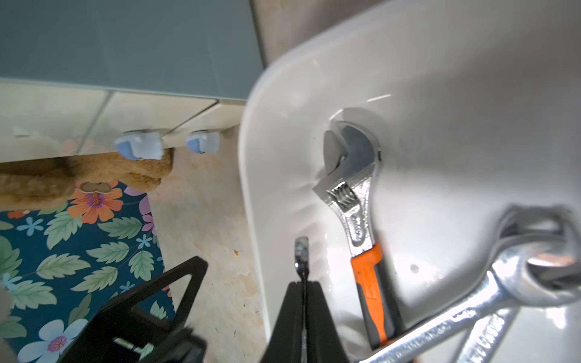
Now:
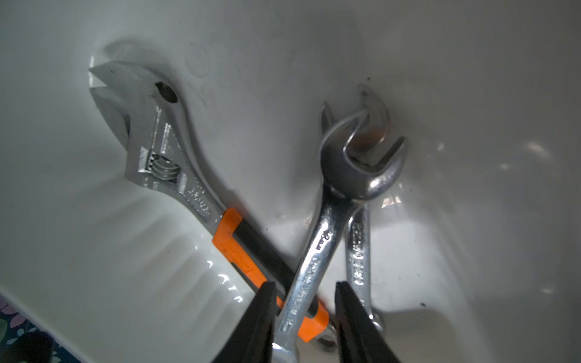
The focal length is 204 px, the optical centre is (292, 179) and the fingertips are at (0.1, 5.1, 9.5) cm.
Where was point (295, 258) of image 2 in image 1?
[410, 308]
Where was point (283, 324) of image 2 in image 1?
[381, 359]
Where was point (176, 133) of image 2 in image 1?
[370, 179]
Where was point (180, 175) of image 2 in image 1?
[353, 205]
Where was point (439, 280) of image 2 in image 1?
out of view
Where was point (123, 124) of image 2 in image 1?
[336, 159]
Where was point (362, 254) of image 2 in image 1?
[489, 344]
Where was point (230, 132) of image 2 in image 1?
[407, 192]
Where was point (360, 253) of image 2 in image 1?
[488, 342]
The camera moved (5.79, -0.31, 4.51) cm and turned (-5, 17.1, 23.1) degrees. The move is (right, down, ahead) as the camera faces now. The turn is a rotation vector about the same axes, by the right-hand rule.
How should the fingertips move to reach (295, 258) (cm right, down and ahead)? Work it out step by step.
Match in image 1: (410, 308)
Lens distortion: small
With the camera's turn undone = (410, 308) rotated by (5, -17.1, -23.1) degrees = (367, 234)
Disparity in x = 367 - 295 = 72 px
Pixels from centre = 367 - 292 = 75 px
Depth = (focal length * move right - pixels from centre * move ahead) / disparity = (204 * 5.79 - 75 * 4.51) / 72 = (1181.16 - 338.25) / 72 = 842.91 / 72 = 11.7 cm
Right of the camera ~ 0.1 cm
Down from the camera ~ 4.2 cm
From the fingertips = (right, down, depth) - fingertips = (0.1, 4.2, 11.7) - (0.1, 5.1, 9.5) = (0.0, -0.9, 2.2) cm
Between the fingers? no
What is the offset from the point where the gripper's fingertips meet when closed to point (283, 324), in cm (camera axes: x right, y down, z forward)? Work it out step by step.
Match in image 1: (381, 359)
Lens distortion: small
With the camera's turn undone = (381, 359) rotated by (5, -17.1, -23.1) degrees = (362, 283)
Disparity in x = 362 - 283 = 79 px
Pixels from centre = 362 - 292 = 70 px
Depth = (focal length * move right - pixels from centre * move ahead) / disparity = (204 * 5.79 - 70 * 4.51) / 79 = (1181.16 - 315.7) / 79 = 865.46 / 79 = 11.0 cm
Right of the camera ~ -0.5 cm
Down from the camera ~ 7.4 cm
From the fingertips = (right, down, depth) - fingertips = (-0.5, 7.4, 11.0) - (0.1, 5.1, 9.5) = (-0.6, 2.3, 1.5) cm
Between the fingers? no
